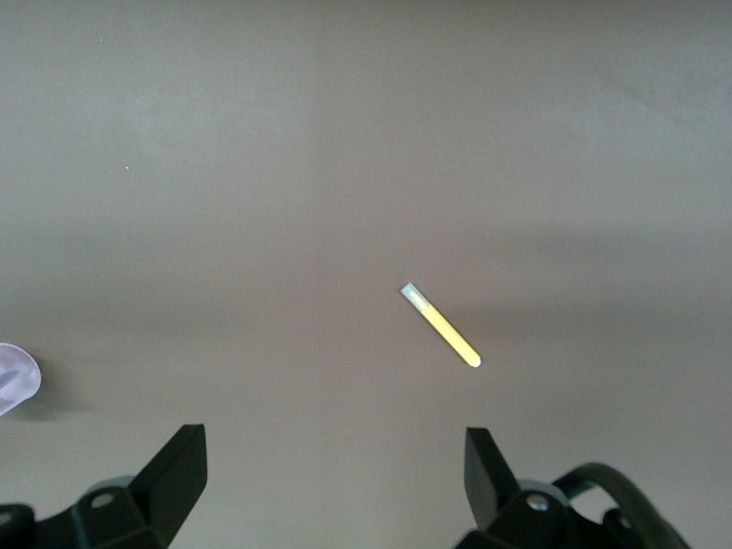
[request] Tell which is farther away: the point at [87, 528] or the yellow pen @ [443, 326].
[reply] yellow pen @ [443, 326]
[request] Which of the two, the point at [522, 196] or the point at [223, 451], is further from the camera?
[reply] point at [223, 451]
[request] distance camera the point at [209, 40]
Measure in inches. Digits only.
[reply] 18.1
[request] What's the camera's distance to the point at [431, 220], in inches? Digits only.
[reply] 19.7
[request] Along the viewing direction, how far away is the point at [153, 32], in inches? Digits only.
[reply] 18.1
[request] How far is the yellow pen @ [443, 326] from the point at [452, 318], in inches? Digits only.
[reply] 0.6
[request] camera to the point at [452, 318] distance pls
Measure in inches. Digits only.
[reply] 20.8
